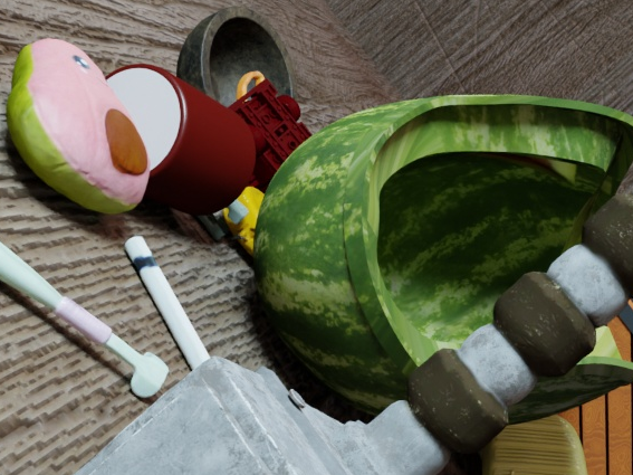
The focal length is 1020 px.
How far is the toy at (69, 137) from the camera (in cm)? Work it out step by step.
Edge pixels: (22, 47), (126, 212)
Real size ≈ 10.4 cm
Apparent size = √((126 − 22)² + (212 − 47)²) = 195 px
Distance from the camera = focal length × real size / apparent size = 1020 × 10.4 / 195 = 54.4 cm
